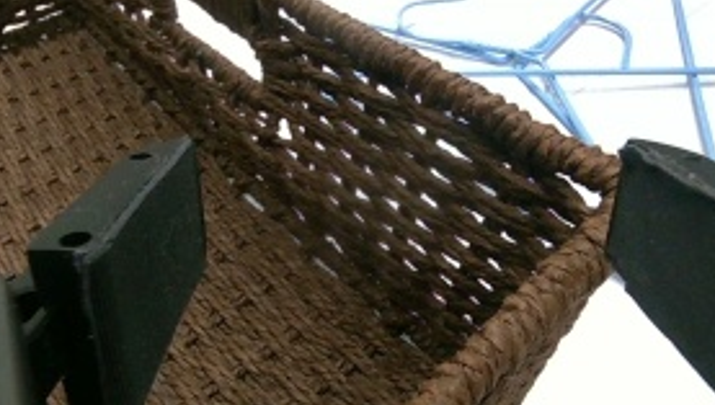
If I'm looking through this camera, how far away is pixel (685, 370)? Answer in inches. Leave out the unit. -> 8.6
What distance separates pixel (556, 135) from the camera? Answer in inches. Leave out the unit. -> 5.2
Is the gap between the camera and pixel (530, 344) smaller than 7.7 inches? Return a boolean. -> true
